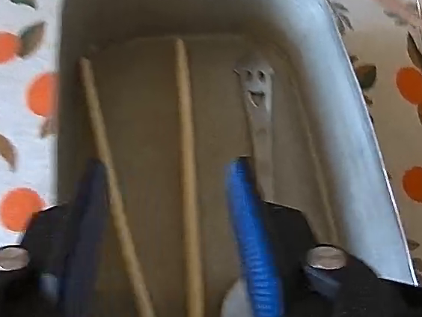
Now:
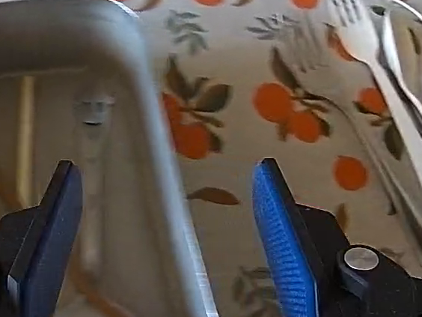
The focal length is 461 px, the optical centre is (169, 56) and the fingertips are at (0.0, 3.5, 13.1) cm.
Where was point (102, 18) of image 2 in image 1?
out of view
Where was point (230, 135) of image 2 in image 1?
[378, 113]
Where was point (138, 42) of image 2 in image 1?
[317, 15]
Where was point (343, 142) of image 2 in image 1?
out of view
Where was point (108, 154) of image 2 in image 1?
[275, 125]
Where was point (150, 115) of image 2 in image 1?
[326, 88]
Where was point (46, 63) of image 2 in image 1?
[204, 28]
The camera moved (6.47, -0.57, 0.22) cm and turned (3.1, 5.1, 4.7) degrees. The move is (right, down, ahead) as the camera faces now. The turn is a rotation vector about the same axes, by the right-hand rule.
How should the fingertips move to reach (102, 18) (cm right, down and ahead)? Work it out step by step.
Same point in image 1: out of view, so can't triangulate
Depth: about 22.4 cm
Right of the camera = (x - centre x) * depth / focal length = (102 - 169) * 22.4 / 461 = -3.3 cm
Down from the camera = (y - centre y) * depth / focal length = (18 - 56) * 22.4 / 461 = -1.8 cm
From the fingertips = (right, down, depth) - fingertips = (-3.3, -1.8, 22.4) - (0.0, 3.5, 13.1) = (-3.3, -5.3, 9.3) cm
Between the fingers? no
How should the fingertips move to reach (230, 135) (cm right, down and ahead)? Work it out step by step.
Same point in image 1: (378, 113)
Lens distortion: too large to triangulate
Depth: about 23.8 cm
Right of the camera = (x - centre x) * depth / focal length = (230 - 169) * 23.8 / 461 = 3.1 cm
Down from the camera = (y - centre y) * depth / focal length = (135 - 56) * 23.8 / 461 = 4.1 cm
From the fingertips = (right, down, depth) - fingertips = (3.1, 4.1, 23.8) - (0.0, 3.5, 13.1) = (3.1, 0.6, 10.7) cm
Between the fingers? no
